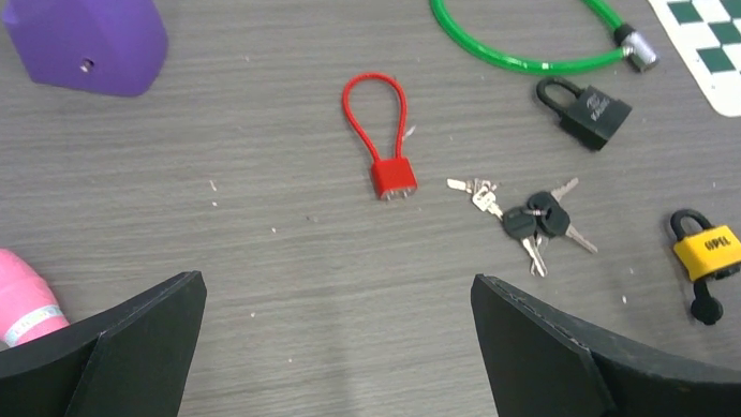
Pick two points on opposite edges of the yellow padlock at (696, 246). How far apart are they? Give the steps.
True size ~ 4.9 cm
Edges: (678, 257), (730, 228)
Apparent size = sqrt((730 - 678)**2 + (257 - 228)**2) = 60 px
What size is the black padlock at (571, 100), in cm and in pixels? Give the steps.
True size ~ 8.8 cm
Edges: (543, 80), (614, 131)
Apparent size = sqrt((614 - 543)**2 + (131 - 80)**2) = 87 px
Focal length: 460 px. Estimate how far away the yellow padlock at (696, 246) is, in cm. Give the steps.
Depth = focal length * true size / apparent size = 460 * 4.9 / 60 = 37.6 cm
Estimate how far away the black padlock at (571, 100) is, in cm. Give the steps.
Depth = focal length * true size / apparent size = 460 * 8.8 / 87 = 46.5 cm
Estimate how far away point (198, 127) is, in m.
0.423
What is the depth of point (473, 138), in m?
0.449
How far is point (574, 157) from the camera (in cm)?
45.2
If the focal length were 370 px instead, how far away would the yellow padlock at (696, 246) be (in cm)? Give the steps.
Depth = focal length * true size / apparent size = 370 * 4.9 / 60 = 30.2 cm
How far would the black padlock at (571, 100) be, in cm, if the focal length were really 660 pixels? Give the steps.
Depth = focal length * true size / apparent size = 660 * 8.8 / 87 = 66.8 cm
